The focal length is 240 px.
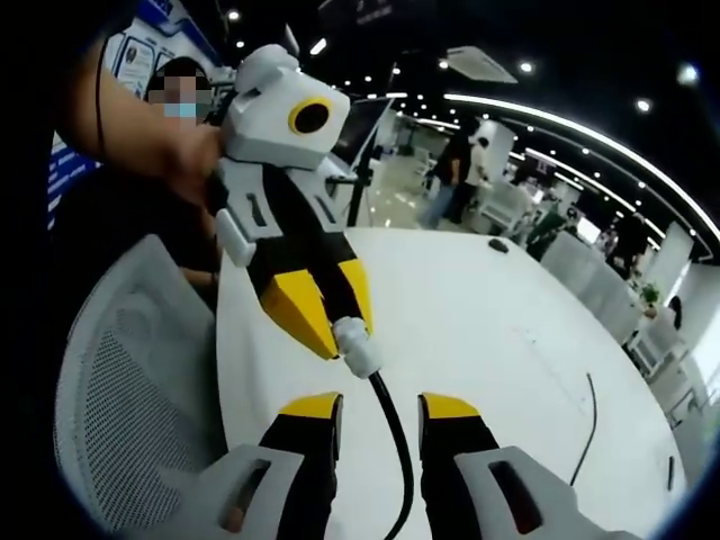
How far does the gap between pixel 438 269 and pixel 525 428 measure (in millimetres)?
432

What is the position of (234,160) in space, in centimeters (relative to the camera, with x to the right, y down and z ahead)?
(-8.3, -7.3, 11.5)

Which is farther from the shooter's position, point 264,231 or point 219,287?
point 219,287

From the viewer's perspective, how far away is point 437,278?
0.561 m

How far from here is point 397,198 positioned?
156.60 inches

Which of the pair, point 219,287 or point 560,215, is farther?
point 560,215

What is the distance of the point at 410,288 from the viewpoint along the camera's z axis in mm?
496

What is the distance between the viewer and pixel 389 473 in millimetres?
200

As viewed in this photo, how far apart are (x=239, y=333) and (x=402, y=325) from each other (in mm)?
265

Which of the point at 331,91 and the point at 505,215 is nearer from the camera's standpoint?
the point at 331,91

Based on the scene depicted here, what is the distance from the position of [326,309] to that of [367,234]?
54.9 cm

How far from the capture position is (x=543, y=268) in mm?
895

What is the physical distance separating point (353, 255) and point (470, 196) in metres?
3.658

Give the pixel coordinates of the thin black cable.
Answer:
(402, 441)

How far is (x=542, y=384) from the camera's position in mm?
346

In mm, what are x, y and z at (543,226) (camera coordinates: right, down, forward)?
(1880, -573, 2038)

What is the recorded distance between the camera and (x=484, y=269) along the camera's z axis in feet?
2.216

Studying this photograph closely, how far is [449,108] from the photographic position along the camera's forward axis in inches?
180.17
